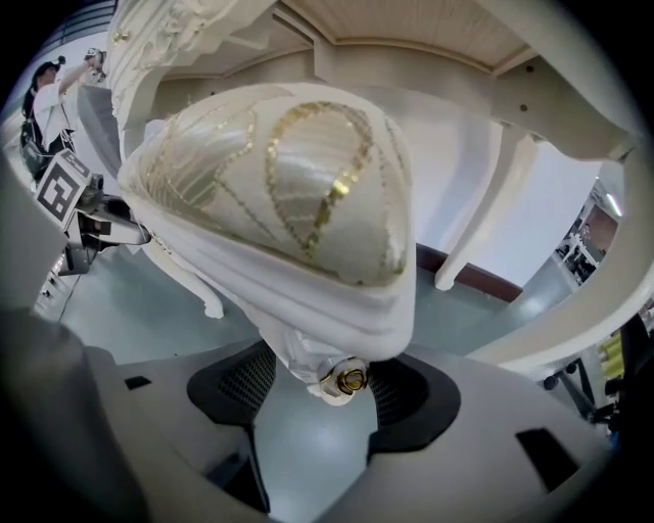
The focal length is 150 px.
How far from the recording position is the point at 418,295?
1.567ft

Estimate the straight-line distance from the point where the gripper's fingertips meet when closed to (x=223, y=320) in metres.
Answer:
0.413

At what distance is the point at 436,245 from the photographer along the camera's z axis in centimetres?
49.5

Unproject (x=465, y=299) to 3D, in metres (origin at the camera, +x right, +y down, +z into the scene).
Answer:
(0.523, 0.145, 0.460)

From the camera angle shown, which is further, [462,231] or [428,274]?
[428,274]

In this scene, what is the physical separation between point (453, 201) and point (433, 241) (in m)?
0.158

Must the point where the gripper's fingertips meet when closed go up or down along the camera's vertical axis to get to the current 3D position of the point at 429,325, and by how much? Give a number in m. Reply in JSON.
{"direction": "down", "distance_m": 0.144}

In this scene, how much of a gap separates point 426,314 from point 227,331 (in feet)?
1.951

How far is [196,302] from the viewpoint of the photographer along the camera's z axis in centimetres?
41.1

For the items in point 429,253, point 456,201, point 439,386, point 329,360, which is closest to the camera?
point 439,386

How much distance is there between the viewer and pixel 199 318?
15.00 inches

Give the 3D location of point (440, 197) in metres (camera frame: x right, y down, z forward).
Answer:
(0.347, -0.194, 0.389)

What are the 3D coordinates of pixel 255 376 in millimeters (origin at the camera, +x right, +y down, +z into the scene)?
(-38, 62, 68)

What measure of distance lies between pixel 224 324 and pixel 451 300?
73.9 centimetres

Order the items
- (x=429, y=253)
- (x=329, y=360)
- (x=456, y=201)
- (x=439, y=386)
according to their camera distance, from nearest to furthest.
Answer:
1. (x=439, y=386)
2. (x=329, y=360)
3. (x=456, y=201)
4. (x=429, y=253)

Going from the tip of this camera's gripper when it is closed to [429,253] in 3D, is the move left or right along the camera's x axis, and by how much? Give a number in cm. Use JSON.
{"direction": "right", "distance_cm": 39.3}

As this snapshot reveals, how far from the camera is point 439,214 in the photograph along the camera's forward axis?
1.386ft

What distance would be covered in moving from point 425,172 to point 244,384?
1.793 feet

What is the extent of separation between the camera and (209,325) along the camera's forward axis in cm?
37.0

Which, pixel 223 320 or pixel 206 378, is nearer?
pixel 206 378

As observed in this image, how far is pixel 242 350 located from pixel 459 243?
56.2cm

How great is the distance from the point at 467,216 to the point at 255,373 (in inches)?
23.99

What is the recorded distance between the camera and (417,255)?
21.50 inches

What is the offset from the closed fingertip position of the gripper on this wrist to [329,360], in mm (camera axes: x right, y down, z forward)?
(8, -2, -34)

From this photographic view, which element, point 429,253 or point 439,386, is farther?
point 429,253

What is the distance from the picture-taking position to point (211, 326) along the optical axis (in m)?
0.368

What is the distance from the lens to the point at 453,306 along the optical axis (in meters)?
0.443
